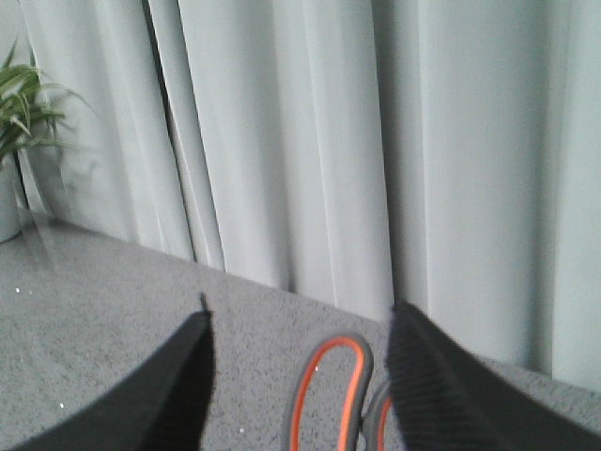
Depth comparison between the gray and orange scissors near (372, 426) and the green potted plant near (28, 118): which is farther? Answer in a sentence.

When the gray and orange scissors near (372, 426) and the green potted plant near (28, 118) are compared by camera distance, the farther is the green potted plant.

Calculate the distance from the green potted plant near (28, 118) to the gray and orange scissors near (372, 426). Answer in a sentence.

In the real scene, the green potted plant near (28, 118) and the gray and orange scissors near (372, 426) are separated by 82.8 centimeters, point to point.

